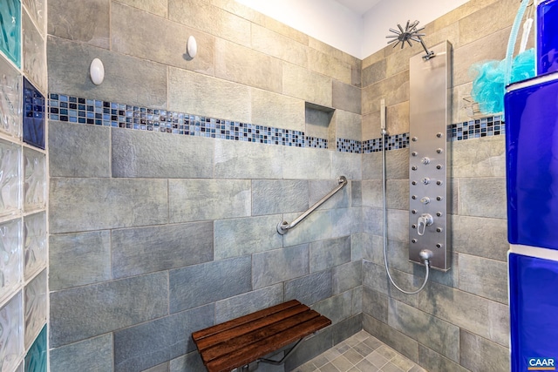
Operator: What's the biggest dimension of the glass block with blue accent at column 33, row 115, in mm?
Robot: 187
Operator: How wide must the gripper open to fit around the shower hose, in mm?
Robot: 13
